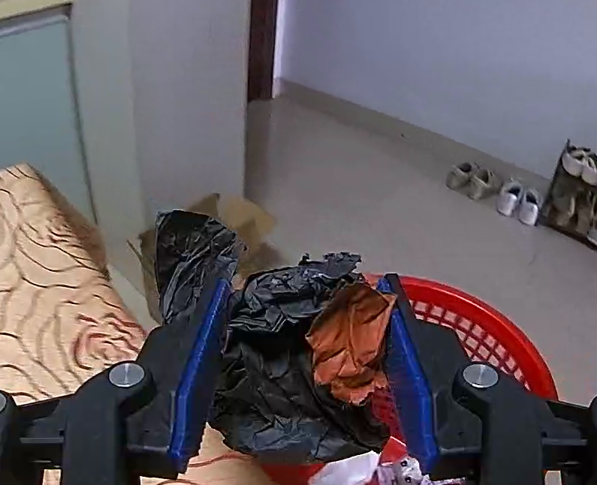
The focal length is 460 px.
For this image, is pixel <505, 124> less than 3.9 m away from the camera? yes
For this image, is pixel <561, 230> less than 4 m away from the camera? yes
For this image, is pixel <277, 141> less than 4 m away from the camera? yes
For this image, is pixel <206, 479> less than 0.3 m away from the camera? yes
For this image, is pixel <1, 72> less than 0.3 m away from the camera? no
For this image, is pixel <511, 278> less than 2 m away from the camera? yes
